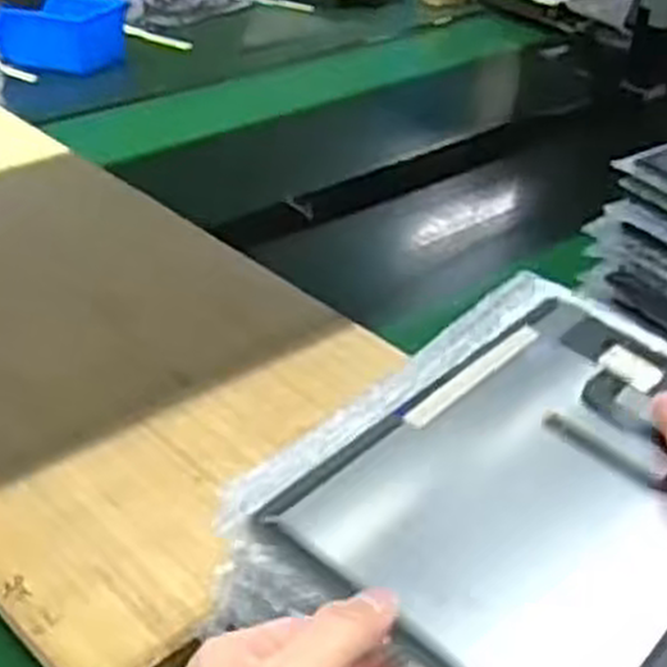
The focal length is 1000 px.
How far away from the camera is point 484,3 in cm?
153.7

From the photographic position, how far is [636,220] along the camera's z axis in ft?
2.197

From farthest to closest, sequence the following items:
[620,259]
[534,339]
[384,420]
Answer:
[620,259] → [534,339] → [384,420]

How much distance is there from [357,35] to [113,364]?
2.807 ft

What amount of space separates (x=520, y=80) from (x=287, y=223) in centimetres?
59.3

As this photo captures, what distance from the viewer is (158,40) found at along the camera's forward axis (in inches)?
53.13

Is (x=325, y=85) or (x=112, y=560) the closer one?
(x=112, y=560)

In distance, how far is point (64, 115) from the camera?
117.6cm

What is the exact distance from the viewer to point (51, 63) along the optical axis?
1210 millimetres

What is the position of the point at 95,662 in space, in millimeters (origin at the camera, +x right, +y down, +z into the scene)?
(-123, 169, 513)

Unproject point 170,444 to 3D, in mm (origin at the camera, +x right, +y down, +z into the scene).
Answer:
(-106, 73, 651)

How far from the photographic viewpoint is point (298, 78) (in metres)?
1.329

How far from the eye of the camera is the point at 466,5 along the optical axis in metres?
1.532

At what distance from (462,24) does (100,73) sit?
541 mm

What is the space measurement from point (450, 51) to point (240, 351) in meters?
0.817

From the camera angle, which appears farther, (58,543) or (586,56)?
(586,56)

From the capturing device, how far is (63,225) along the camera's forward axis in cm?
85.7

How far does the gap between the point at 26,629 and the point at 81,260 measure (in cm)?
36.4

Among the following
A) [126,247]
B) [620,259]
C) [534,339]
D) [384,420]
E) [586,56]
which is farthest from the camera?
[586,56]

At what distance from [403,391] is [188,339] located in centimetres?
28.3

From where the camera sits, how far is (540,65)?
142.8 centimetres

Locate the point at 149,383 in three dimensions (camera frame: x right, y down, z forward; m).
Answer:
(-0.130, 0.035, 0.701)

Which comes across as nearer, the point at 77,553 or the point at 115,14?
the point at 77,553
